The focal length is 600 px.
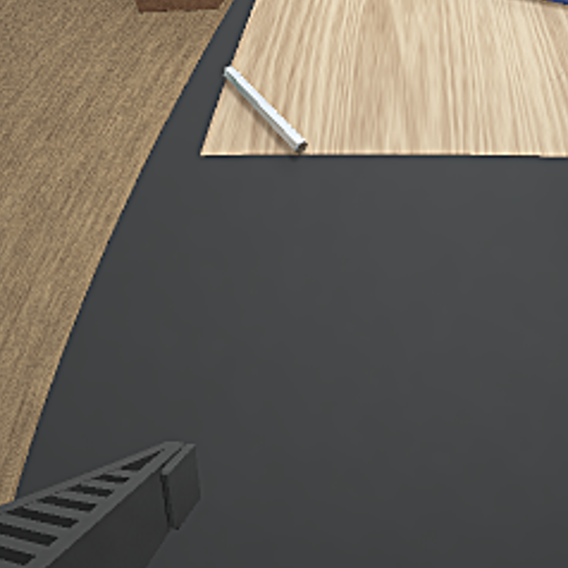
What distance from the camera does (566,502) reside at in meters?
0.159

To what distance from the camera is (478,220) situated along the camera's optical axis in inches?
8.73

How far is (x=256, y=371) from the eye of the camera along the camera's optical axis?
20.3 cm

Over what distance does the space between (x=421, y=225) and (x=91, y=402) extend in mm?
140

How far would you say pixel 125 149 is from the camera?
162.9cm

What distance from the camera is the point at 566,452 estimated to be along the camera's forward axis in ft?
0.549

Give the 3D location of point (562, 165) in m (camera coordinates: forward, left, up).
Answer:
(0.230, -0.118, 0.050)

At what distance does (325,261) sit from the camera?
0.731 feet

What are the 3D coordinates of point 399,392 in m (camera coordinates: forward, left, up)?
(0.190, -0.037, -0.036)

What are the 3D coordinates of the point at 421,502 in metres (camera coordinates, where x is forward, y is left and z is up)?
(0.169, -0.039, -0.067)

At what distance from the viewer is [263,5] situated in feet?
1.091

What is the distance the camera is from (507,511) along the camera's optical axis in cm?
16.2

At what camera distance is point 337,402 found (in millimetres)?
192
